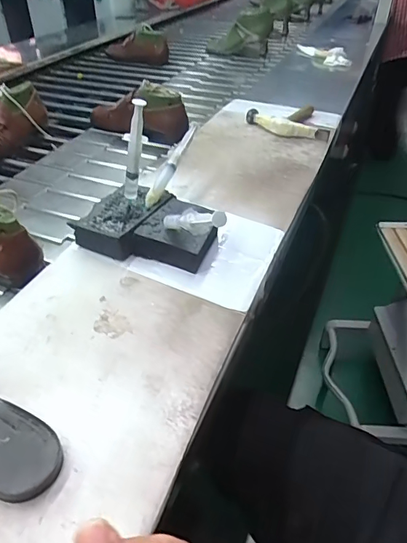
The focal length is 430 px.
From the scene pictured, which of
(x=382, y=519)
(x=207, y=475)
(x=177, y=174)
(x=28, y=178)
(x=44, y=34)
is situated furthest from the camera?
(x=44, y=34)

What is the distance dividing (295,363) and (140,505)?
116.3 cm

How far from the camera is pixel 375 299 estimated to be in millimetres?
1402

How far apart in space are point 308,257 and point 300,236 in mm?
77

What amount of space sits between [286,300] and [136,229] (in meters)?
0.943

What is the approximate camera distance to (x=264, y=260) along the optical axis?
54.3cm

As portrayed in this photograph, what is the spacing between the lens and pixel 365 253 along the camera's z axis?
4.532 feet

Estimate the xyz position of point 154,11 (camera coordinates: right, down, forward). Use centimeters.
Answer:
(-25.0, -132.9, 220.9)

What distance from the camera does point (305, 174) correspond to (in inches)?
28.27

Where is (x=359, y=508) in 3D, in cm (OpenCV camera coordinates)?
(16.3, 24.7, 45.1)

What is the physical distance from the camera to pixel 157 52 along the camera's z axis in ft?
4.783

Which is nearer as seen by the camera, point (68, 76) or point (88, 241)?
point (88, 241)

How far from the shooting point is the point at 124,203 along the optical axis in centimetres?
58.2

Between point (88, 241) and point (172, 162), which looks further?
point (172, 162)

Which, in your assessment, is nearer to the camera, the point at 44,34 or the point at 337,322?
the point at 337,322

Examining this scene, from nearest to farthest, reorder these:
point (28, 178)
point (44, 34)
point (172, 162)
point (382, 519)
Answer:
point (382, 519), point (172, 162), point (28, 178), point (44, 34)

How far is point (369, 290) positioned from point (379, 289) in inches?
1.16

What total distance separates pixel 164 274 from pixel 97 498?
258 mm

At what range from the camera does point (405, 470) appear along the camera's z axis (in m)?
0.480

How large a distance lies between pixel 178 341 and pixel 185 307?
0.050m

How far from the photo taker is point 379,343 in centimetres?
130.0

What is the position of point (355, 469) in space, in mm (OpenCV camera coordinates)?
(171, 222, 487)

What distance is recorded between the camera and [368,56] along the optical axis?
176.8 cm
